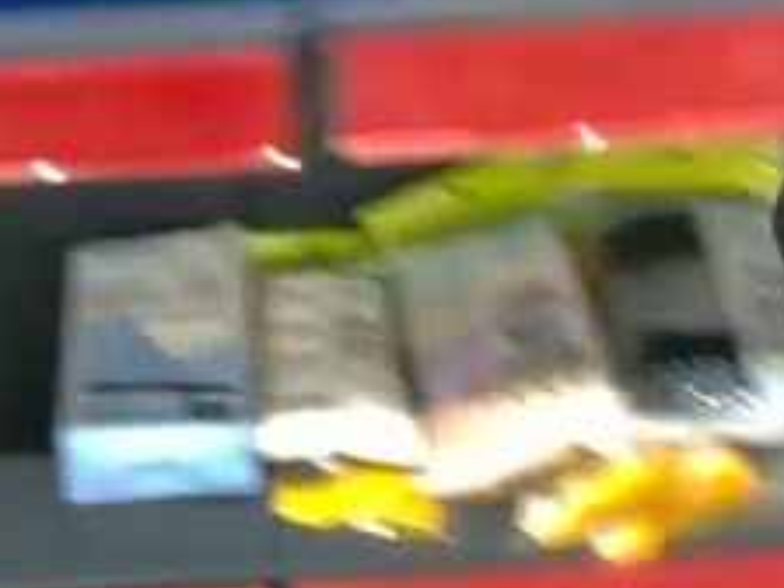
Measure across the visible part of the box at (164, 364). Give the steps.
Actual span ≈ 11.6 cm
Edges: (64, 369), (249, 360)
Apparent span = √((249 − 64)² + (369 − 360)²) = 185 px
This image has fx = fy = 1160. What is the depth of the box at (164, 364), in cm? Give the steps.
Depth = focal length × actual span / apparent span = 1160 × 11.6 / 185 = 72.7 cm
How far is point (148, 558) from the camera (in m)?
0.693
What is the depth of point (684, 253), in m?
0.699
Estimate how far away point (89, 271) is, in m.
0.778
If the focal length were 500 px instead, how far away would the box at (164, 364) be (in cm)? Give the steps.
Depth = focal length × actual span / apparent span = 500 × 11.6 / 185 = 31.4 cm
